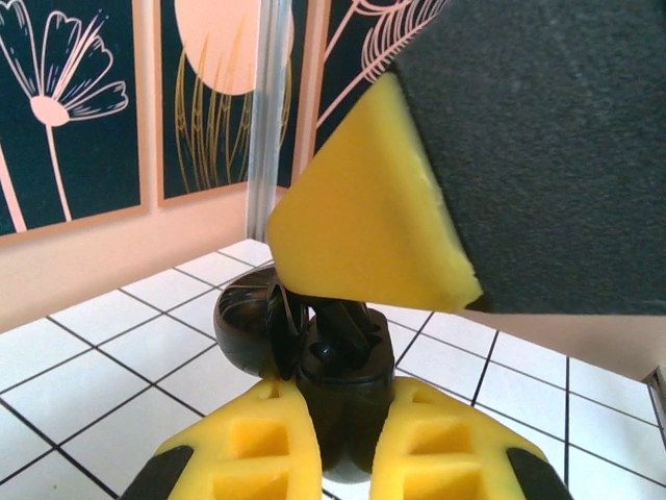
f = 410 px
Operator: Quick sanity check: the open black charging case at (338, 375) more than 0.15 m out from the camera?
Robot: No.
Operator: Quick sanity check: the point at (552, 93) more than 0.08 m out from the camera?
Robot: No.
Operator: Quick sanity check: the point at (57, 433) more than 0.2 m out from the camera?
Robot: Yes.
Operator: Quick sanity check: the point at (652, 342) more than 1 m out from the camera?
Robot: No.
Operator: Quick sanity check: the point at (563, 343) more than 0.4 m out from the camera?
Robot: Yes.
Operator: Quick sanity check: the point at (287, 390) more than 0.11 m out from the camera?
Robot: No.
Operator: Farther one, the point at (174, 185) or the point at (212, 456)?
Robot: The point at (174, 185).
